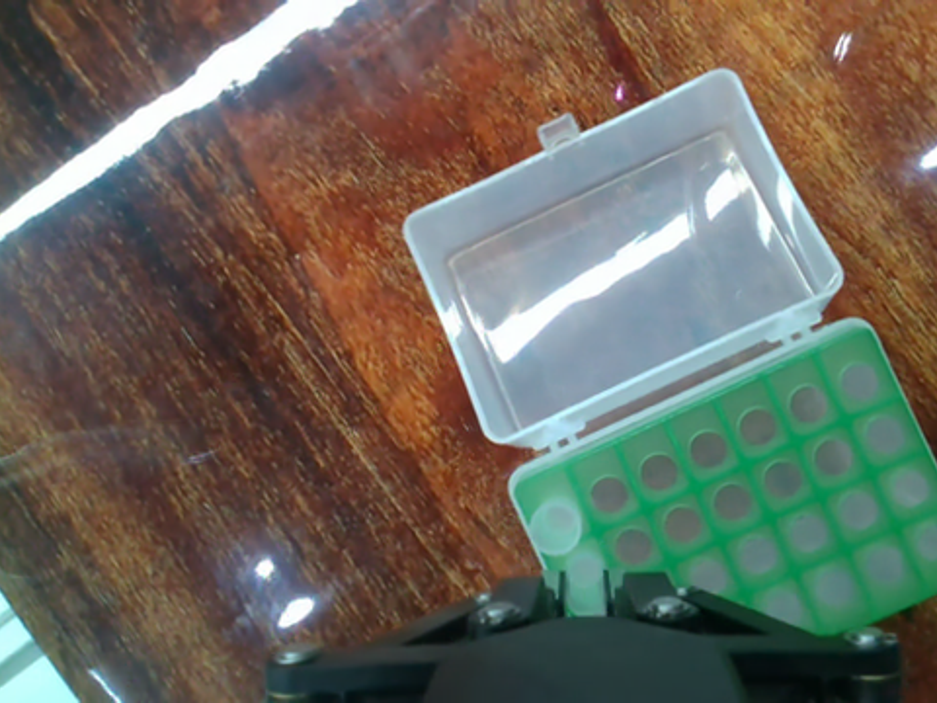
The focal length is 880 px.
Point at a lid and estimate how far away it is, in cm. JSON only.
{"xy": [629, 256], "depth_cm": 39.8}
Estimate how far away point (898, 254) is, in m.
0.40
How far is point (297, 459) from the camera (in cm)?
41.0
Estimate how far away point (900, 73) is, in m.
0.40
